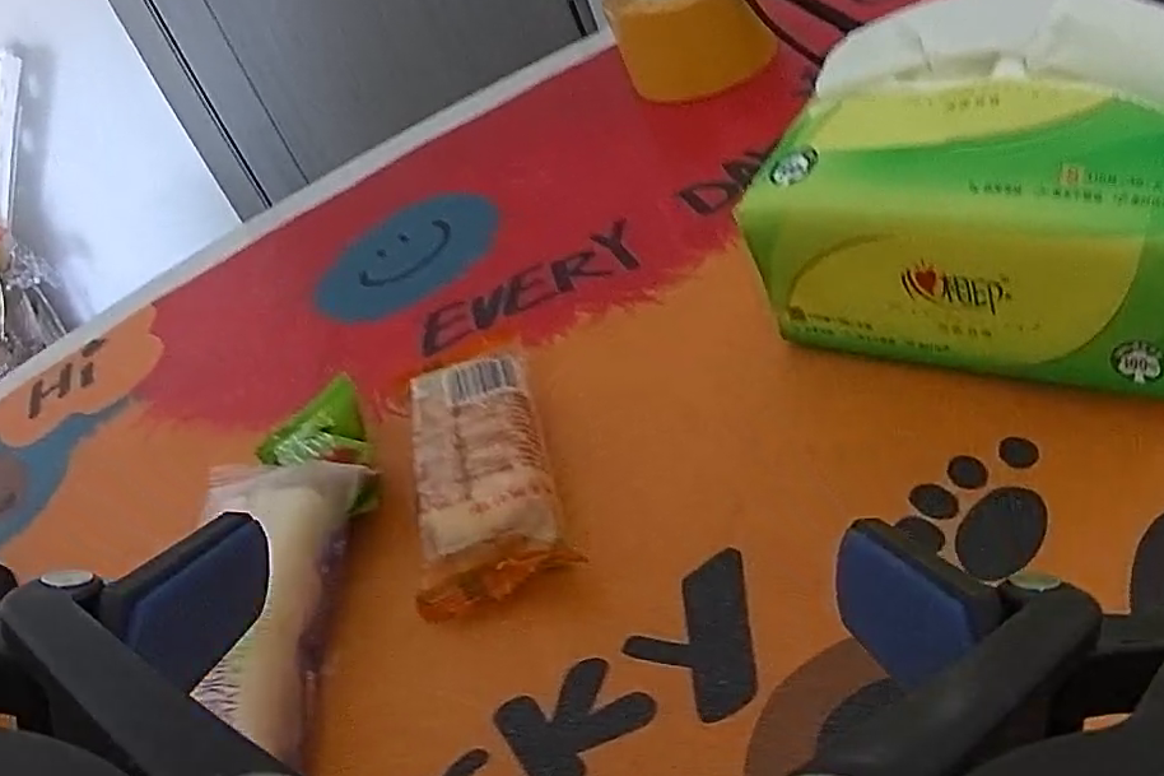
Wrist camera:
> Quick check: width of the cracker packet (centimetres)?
About 4 centimeters across.
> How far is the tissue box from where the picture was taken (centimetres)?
Approximately 22 centimeters.
